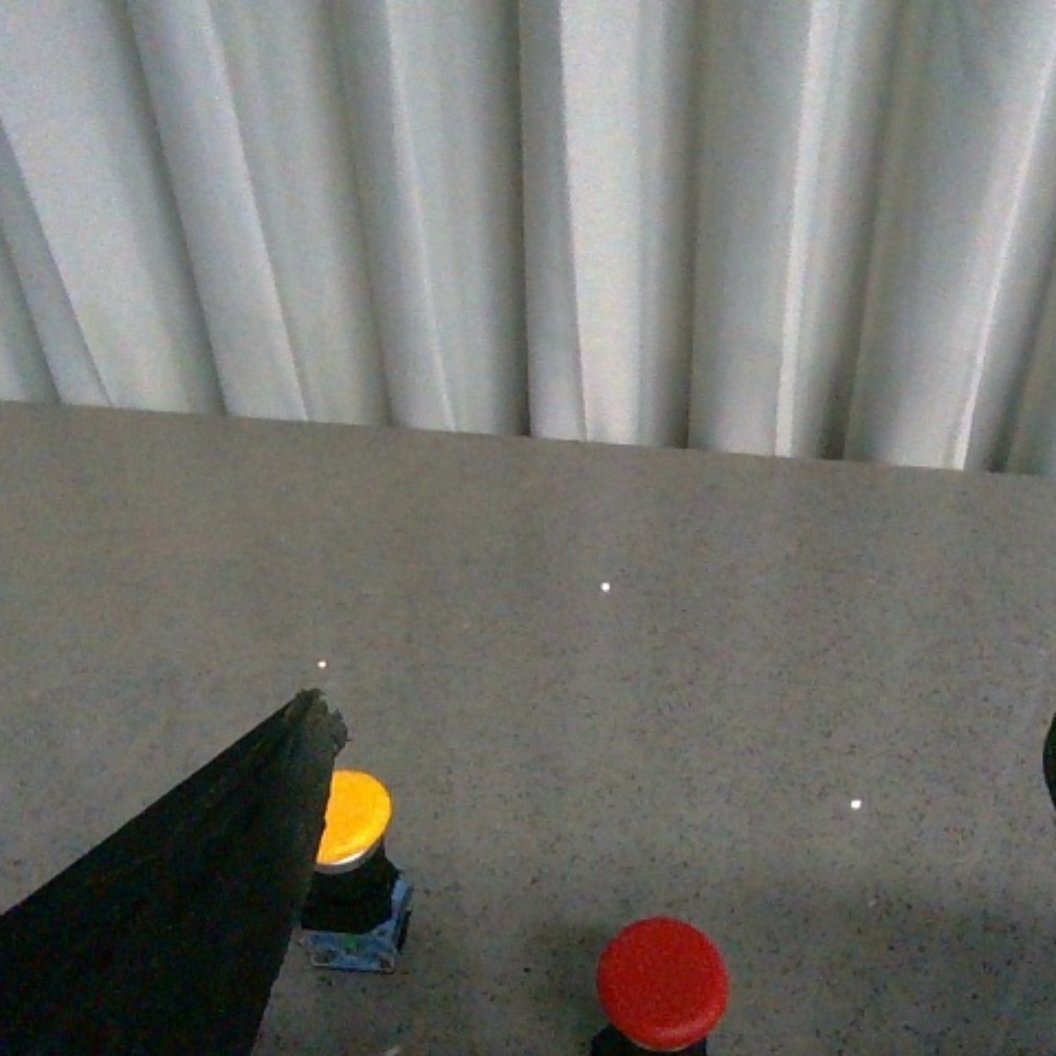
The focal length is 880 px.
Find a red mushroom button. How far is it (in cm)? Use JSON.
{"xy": [663, 977], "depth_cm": 25.9}
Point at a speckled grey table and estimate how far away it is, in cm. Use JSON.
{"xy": [779, 639], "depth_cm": 50.9}
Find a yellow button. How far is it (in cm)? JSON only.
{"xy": [355, 821], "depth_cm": 30.2}
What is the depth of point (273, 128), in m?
0.644
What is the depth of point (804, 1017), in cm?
31.3
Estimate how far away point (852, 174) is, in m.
0.622
